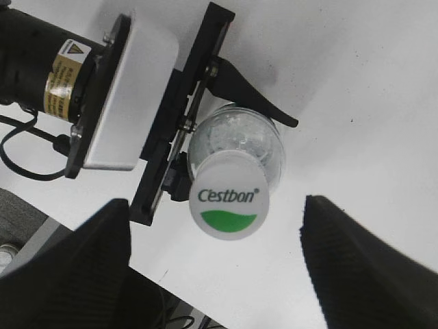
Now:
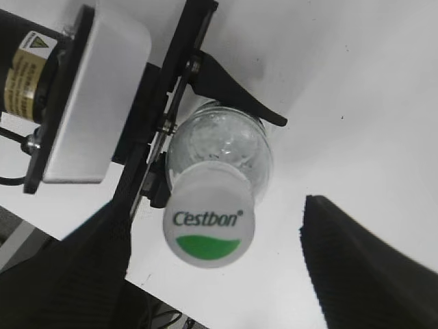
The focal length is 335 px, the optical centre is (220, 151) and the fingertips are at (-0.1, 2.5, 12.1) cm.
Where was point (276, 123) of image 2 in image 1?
[288, 124]
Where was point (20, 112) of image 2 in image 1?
[56, 112]
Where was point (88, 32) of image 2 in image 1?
[126, 38]
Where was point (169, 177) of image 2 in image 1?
[191, 169]
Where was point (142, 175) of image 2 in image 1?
[164, 171]
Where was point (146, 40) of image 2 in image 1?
[175, 46]
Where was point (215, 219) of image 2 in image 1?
[235, 196]
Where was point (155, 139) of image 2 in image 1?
[175, 138]
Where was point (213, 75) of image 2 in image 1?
[229, 78]
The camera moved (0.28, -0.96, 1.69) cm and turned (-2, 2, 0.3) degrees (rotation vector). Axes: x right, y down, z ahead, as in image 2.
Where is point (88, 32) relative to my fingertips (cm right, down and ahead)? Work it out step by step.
Match in image 1: (126, 38)
Lens distortion: small
With the camera's turn undone = (126, 38) rotated by (2, -2, -0.3) degrees = (111, 24)
Parallax in x = 111 - 88 = 23 px
Pixels from centre = 111 - 220 = -109 px
Depth = (focal length × move right - pixels from centre × move ahead) / parallax = (335 × 0.28 - (-109) × 1.69) / 23 = (93.8 - (-184.21)) / 23 = 278.01 / 23 = 12.1 cm
Right of the camera = (x - centre x) × depth / focal length = (88 - 220) × 12.1 / 335 = -4.8 cm
Down from the camera = (y - centre y) × depth / focal length = (32 - 151) × 12.1 / 335 = -4.3 cm
From the fingertips = (right, down, depth) - fingertips = (-4.8, -4.3, 12.1) - (-0.1, 2.5, 12.1) = (-4.7, -6.8, 0.0) cm
Is that point where the fingertips would close? no
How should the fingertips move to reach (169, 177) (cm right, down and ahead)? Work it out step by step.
Match in image 1: (191, 169)
Lens distortion: small
With the camera's turn undone = (191, 169) rotated by (2, -2, -0.3) degrees = (179, 158)
Parallax in y = 158 - 177 = -19 px
Pixels from centre = 158 - 151 = 7 px
Depth = (focal length × move down - pixels from centre × move ahead) / parallax = (335 × (-0.96) - 7 × 1.69) / (-19) = (-321.6 - 11.83) / (-19) = -333.43 / (-19) = 17.5 cm
Right of the camera = (x - centre x) × depth / focal length = (169 - 220) × 17.5 / 335 = -2.7 cm
Down from the camera = (y - centre y) × depth / focal length = (177 - 151) × 17.5 / 335 = 1.4 cm
From the fingertips = (right, down, depth) - fingertips = (-2.7, 1.4, 17.5) - (-0.1, 2.5, 12.1) = (-2.6, -1.1, 5.4) cm
Is that point where the fingertips would close? no
